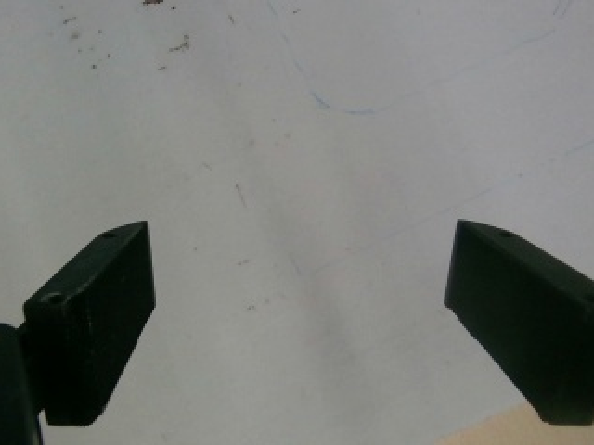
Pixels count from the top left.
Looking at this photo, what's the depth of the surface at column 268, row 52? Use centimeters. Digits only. 24.2
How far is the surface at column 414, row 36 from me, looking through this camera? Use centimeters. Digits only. 25.0
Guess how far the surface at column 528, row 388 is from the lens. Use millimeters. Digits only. 80
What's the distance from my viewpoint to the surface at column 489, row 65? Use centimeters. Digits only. 25.4
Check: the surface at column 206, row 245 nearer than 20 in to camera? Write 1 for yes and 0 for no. 1
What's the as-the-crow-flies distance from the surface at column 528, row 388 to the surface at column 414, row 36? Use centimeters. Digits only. 22.5
